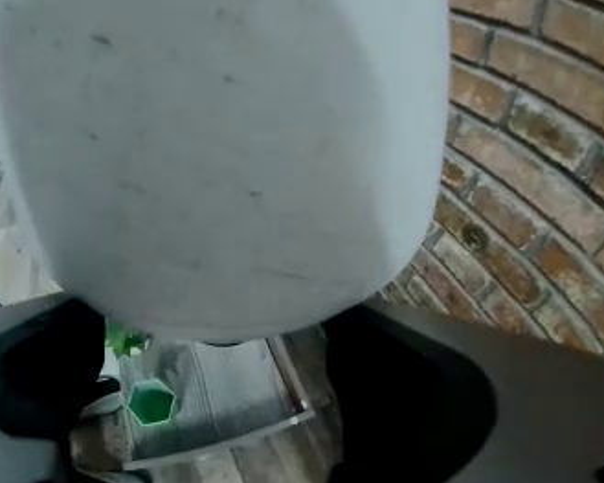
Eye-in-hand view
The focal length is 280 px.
Relative to the camera, the pale flat tray at 232,401 sits at a depth of 48 cm.
The estimated depth of the small green hexagonal cup at 153,404 from the camera is 41 cm.
Between the point at 140,410 and the point at 439,247, the more distant from the lens is the point at 439,247.
In the real scene, the small green hexagonal cup at 153,404 and the pale flat tray at 232,401 are separated by 13 cm, point to point.
The camera depth at the point at 188,377 is 48 cm.
